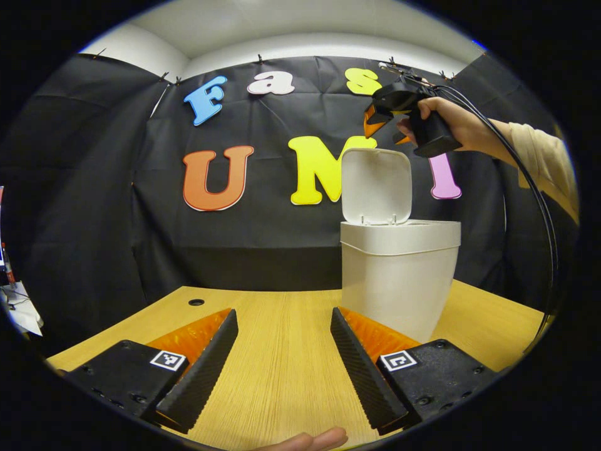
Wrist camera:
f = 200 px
The surface at [255, 157] is at a depth of 77.4 centimeters.
The surface at [432, 280] lies at roughly 27.2 centimeters from the camera.
distance from the surface at [273, 353] to the surface at [255, 157] is roughly 77.3 centimeters
The surface at [153, 131] has a depth from the camera of 76.7 centimeters.
The straight-line distance between the surface at [432, 280] and the surface at [326, 141] is 70.5 centimeters.
The distance separating the surface at [197, 269] and the surface at [153, 131] is roughly 88.8 centimeters.
Seen from the camera, of the surface at [326, 141] and the surface at [273, 353] the further one is the surface at [326, 141].
